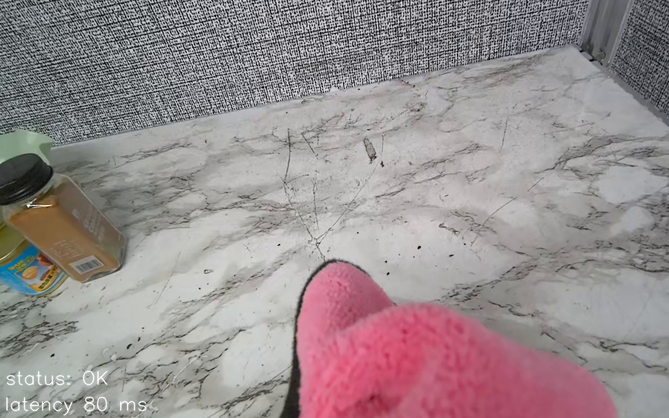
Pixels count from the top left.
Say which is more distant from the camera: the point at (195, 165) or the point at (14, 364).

the point at (195, 165)

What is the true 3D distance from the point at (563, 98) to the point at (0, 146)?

26.5 inches

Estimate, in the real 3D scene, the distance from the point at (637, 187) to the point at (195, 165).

18.6 inches

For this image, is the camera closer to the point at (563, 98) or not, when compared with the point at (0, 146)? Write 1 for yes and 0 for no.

1

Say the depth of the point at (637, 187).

10.9 inches

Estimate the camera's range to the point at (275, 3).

18.1 inches

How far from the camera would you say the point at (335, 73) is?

19.9 inches

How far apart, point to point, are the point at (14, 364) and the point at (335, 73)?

17.8 inches

